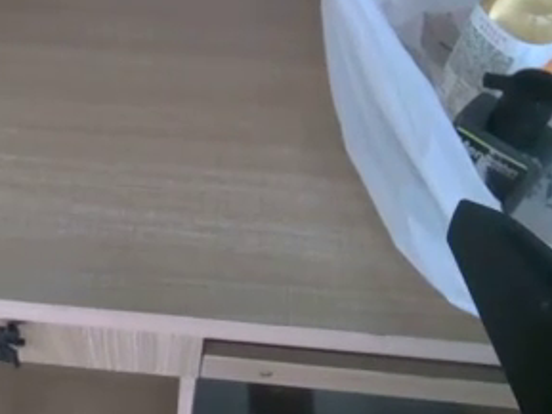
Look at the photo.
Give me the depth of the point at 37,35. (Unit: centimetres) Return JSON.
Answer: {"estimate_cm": 56}
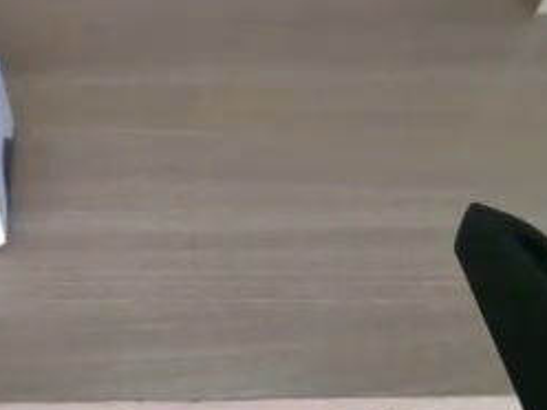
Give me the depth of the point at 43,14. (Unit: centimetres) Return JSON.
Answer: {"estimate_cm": 58}
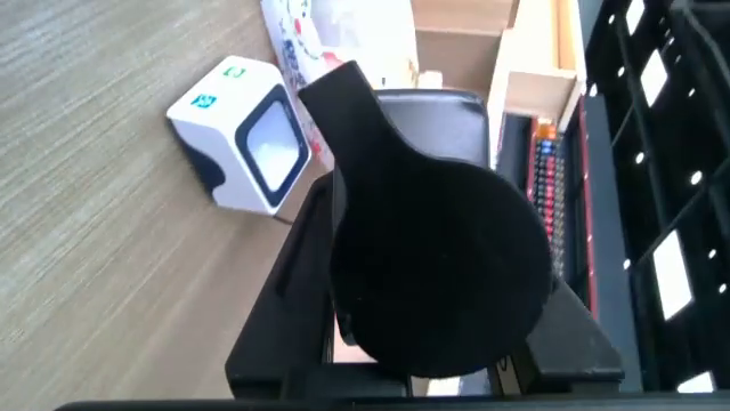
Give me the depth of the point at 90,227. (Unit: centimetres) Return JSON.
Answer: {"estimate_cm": 25}
